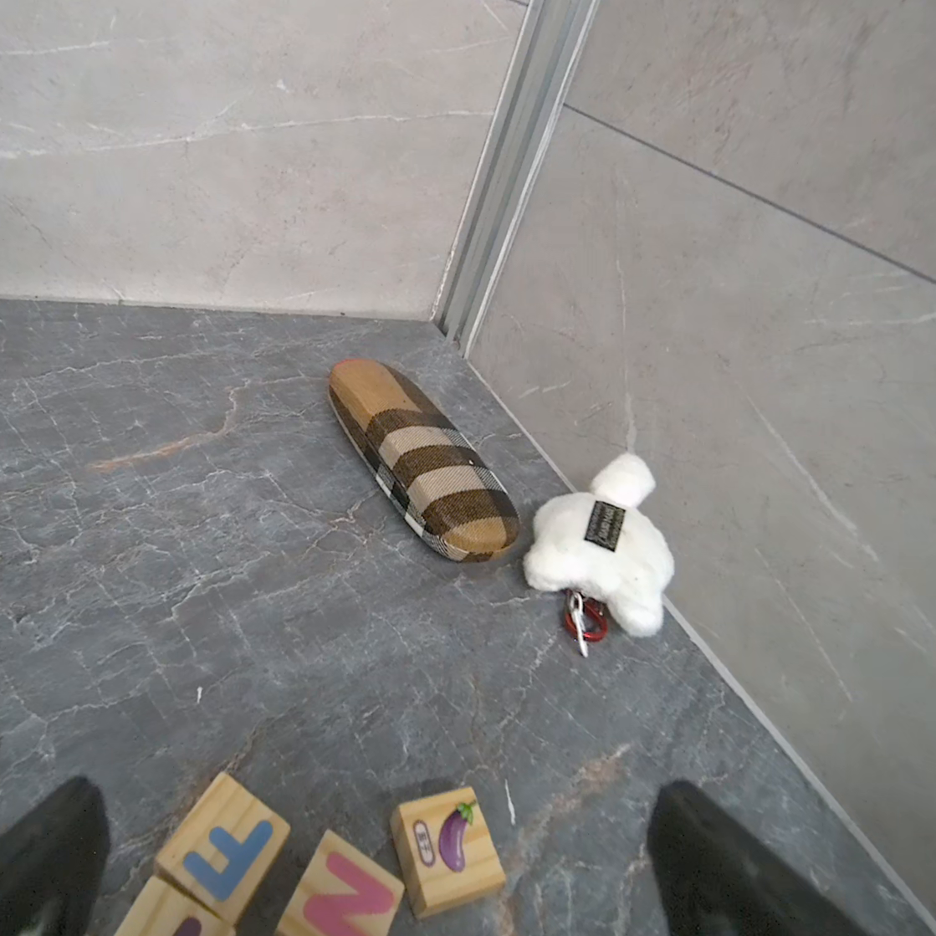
What lateral offset separates the block at (453, 870) from the gripper's fingertips? Answer: right by 0.8 inches
Does the robot need to move its hand up or down, as its camera sees things, to point at the block at (453, 870)? Answer: down
Along the gripper's axis, how far is the block at (453, 870) ahead of the jaws? Answer: about 2.0 inches
